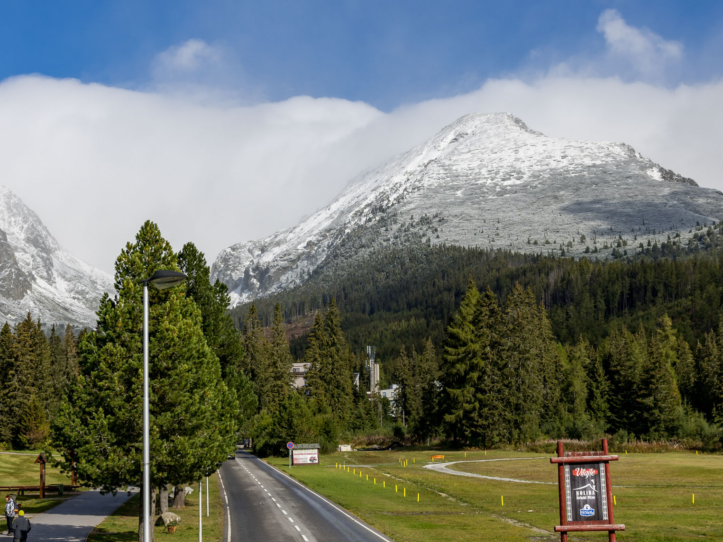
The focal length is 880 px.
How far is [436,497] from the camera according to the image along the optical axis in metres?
66.5

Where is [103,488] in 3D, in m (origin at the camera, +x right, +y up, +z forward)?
(-10.66, -8.98, 35.34)

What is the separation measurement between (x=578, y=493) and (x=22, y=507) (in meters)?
37.1

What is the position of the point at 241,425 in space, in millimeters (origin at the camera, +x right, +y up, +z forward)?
(-9206, -11664, 65840)

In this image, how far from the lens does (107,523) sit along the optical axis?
48.1 meters

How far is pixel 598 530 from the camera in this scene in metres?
33.8

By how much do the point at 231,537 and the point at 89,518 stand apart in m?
11.6

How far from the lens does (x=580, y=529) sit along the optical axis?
34.1 m

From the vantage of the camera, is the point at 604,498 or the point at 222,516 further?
the point at 222,516

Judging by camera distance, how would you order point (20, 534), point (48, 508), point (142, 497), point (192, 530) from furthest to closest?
point (48, 508), point (192, 530), point (20, 534), point (142, 497)

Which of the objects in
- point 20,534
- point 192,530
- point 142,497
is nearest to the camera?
point 142,497

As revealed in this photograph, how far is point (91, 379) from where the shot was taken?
36.0 m

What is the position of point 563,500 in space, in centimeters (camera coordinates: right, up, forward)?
(768, -885, 3498)

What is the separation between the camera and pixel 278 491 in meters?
68.2

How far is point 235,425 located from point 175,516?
6342 millimetres

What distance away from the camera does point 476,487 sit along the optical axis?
245 ft

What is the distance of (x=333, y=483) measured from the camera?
7527 cm

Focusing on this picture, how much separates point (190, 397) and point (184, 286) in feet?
49.7

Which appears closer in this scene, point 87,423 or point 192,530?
point 87,423

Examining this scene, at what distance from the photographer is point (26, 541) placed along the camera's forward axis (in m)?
36.6

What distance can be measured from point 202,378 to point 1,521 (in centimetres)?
2153

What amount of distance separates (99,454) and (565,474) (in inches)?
722

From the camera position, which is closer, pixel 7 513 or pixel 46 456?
pixel 7 513
